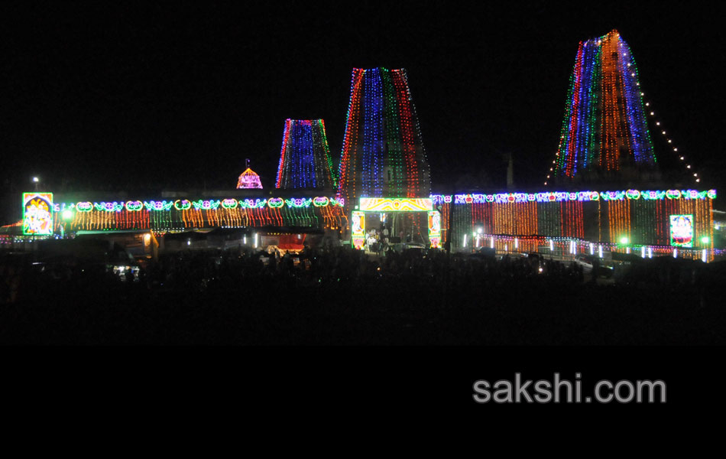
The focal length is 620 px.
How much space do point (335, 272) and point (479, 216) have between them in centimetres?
1712

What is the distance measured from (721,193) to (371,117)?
3183 cm

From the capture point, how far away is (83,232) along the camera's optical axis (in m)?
24.3

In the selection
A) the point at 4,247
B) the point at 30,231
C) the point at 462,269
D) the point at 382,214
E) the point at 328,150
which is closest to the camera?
the point at 462,269

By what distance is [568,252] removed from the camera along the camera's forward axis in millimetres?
20656

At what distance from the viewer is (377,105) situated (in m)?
24.7

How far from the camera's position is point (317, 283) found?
39.8ft

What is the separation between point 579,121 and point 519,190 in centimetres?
391

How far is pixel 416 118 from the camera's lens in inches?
987

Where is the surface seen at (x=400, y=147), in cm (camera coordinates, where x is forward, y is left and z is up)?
(2486, -152, 330)

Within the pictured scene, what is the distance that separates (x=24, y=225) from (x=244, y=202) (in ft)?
28.6

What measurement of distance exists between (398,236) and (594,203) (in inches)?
339

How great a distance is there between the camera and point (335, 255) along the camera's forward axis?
15.6 metres

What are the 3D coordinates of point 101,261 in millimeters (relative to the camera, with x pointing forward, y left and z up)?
(16266, 6870, -832)

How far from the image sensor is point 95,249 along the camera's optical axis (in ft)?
55.3

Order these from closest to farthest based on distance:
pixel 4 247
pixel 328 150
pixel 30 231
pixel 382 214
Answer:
pixel 4 247
pixel 30 231
pixel 382 214
pixel 328 150

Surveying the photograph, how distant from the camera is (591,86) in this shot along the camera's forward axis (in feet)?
85.8

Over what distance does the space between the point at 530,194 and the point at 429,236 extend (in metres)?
5.33

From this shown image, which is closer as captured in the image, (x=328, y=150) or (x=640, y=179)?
(x=640, y=179)

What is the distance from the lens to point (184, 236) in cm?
2250

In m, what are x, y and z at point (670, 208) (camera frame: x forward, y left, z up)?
(25.98, -12.90, 0.88)

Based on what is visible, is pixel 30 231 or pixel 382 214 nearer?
pixel 30 231

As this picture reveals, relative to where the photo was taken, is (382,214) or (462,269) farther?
(382,214)
